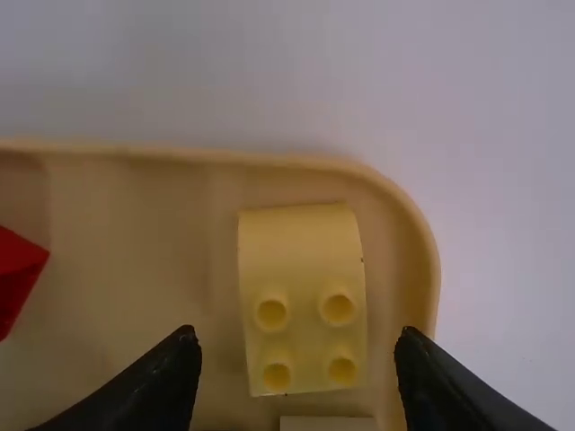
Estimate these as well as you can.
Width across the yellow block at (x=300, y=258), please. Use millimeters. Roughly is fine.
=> 32 millimeters
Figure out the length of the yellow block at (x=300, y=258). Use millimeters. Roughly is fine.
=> 50 millimeters
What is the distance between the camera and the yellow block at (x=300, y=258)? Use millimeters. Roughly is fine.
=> 93 millimeters
